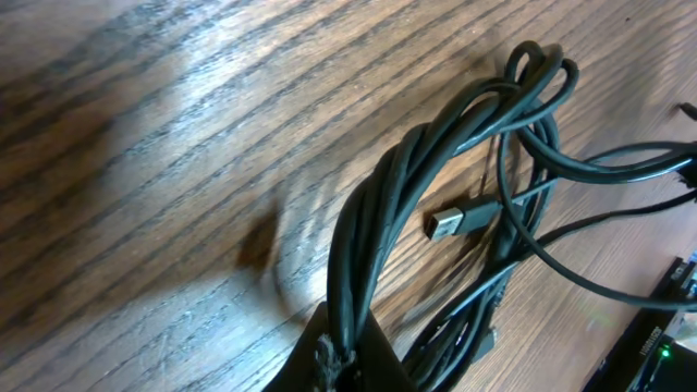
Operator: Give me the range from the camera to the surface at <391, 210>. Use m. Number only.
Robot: 0.084
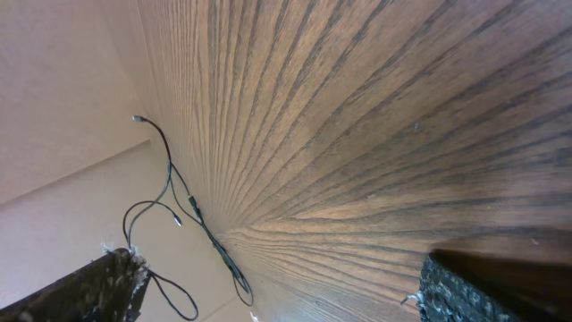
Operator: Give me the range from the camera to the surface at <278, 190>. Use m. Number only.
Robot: 0.179
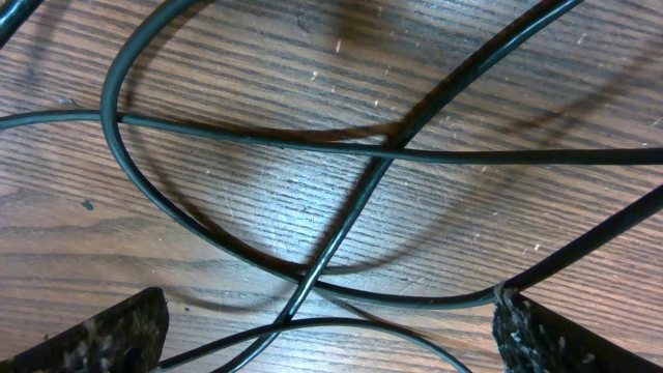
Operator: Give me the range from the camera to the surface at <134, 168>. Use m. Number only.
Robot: 0.113
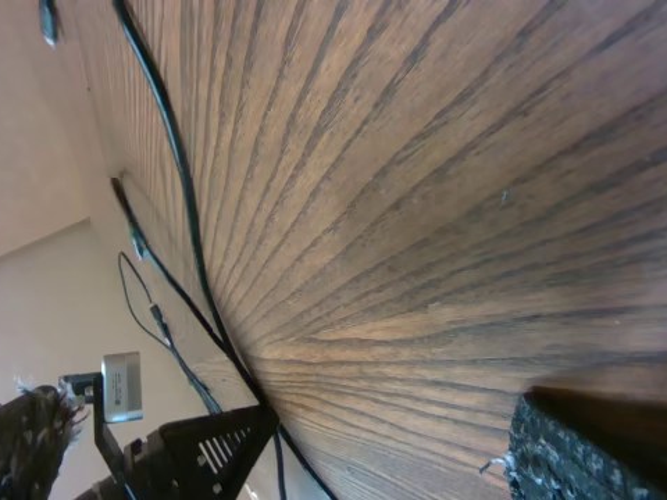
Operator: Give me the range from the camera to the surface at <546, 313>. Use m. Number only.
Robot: 0.083
